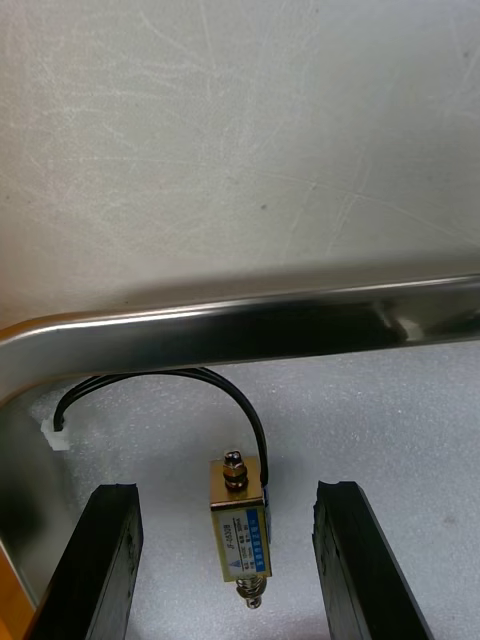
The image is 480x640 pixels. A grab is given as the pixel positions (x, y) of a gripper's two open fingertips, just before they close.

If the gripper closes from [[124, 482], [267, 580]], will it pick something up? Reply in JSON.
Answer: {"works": false, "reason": "slips"}

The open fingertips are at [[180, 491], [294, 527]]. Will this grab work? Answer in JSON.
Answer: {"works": true}

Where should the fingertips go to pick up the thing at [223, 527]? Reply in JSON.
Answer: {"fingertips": [[177, 497], [307, 488]]}

